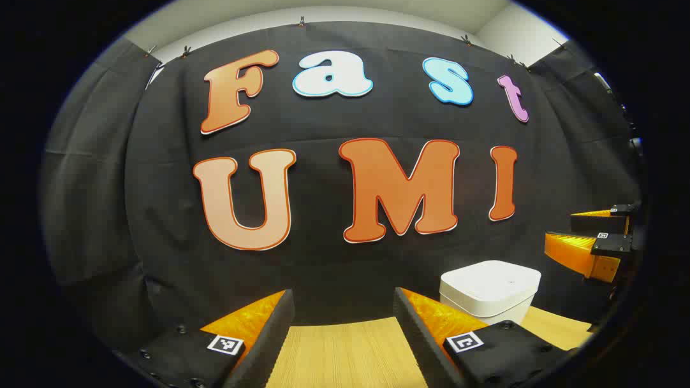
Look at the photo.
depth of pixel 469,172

50 cm.

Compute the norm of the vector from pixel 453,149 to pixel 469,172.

9 cm.

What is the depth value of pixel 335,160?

46 cm.

